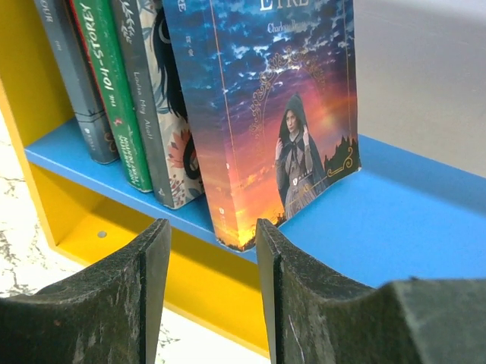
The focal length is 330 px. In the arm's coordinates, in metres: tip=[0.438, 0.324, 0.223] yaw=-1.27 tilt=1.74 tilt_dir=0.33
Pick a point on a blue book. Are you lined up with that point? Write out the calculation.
Blue book: at (265, 58)
Where the gripper would land, going straight down: (197, 299)
Offset right in the image ≈ 0.022 m
Offset up in the image ≈ 0.089 m
Image right, in the arm's axes = (cos(yaw), sin(yaw)) = (cos(-1.27), sin(-1.27)) = (0.296, -0.955)
Image up, in the arm's axes = (-sin(yaw), cos(yaw)) = (0.955, 0.296)
Move = offset right × image right + offset up × image up = 0.022 × (0.296, -0.955) + 0.089 × (0.955, 0.296) = (0.092, 0.005) m
New position = tip + move = (0.438, 0.324) + (0.092, 0.005) = (0.530, 0.329) m
Distance to move = √(0.092² + 0.005²) = 0.092 m
Lined up (within 0.02 m)? 0.092 ≥ 0.02, so no
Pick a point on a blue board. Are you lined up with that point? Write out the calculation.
Blue board: at (417, 219)
Where the gripper would land, going straight down: (197, 299)
Offset right in the image ≈ 0.175 m
Offset up in the image ≈ 0.082 m
Image right, in the arm's axes = (cos(yaw), sin(yaw)) = (cos(-1.27), sin(-1.27)) = (0.296, -0.955)
Image up, in the arm's axes = (-sin(yaw), cos(yaw)) = (0.955, 0.296)
Move = offset right × image right + offset up × image up = 0.175 × (0.296, -0.955) + 0.082 × (0.955, 0.296) = (0.130, -0.143) m
New position = tip + move = (0.438, 0.324) + (0.130, -0.143) = (0.568, 0.181) m
Distance to move = √(0.130² + (-0.143)²) = 0.193 m
Lined up (within 0.02 m)? 0.193 ≥ 0.02, so no
